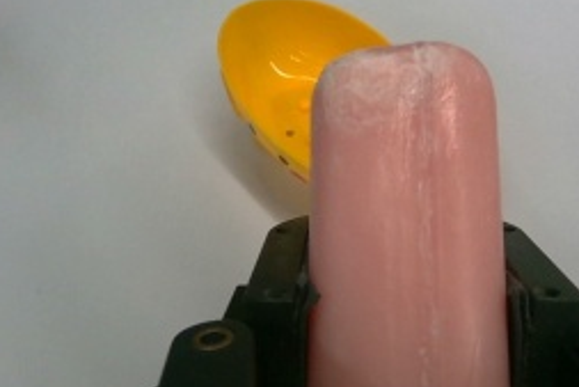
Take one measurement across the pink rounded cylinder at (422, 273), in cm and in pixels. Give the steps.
Actual size ≈ 2.9 cm
Endpoints: (312, 273), (502, 273)
Size in pixels = 502 − 312 = 190 px
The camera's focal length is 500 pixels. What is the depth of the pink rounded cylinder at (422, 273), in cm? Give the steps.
Distance = focal length × actual size ÷ size in pixels = 500 × 2.9 ÷ 190 = 7.6 cm
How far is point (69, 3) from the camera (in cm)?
30.9
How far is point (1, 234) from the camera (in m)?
0.25
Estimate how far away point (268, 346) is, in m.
0.07
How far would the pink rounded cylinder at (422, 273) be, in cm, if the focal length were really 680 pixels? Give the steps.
Distance = focal length × actual size ÷ size in pixels = 680 × 2.9 ÷ 190 = 10.4 cm
